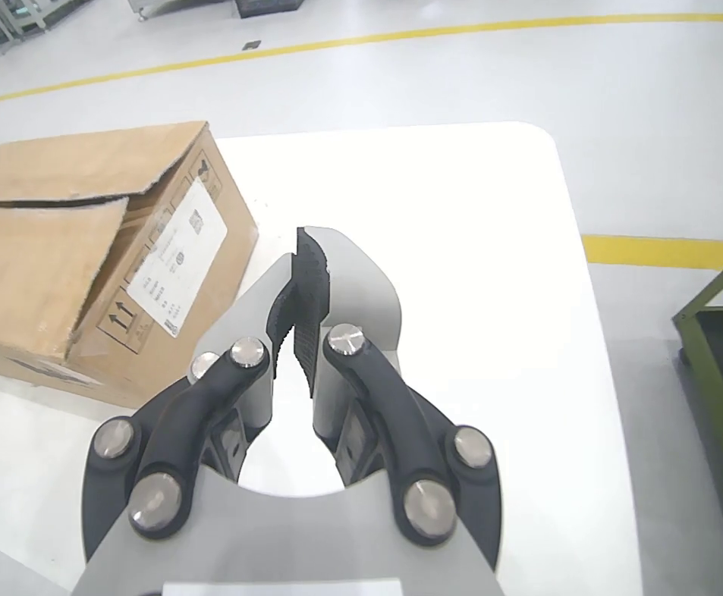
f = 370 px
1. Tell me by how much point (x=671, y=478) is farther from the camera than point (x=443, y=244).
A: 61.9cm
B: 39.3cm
B
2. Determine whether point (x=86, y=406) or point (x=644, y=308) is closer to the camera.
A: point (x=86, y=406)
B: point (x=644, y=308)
A
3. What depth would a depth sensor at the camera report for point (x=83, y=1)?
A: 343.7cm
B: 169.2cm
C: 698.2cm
A
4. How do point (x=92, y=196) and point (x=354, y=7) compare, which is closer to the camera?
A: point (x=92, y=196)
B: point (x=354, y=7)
A
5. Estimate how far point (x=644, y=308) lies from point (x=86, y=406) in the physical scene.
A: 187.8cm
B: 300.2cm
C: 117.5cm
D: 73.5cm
C
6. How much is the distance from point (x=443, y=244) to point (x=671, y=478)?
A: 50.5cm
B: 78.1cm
B
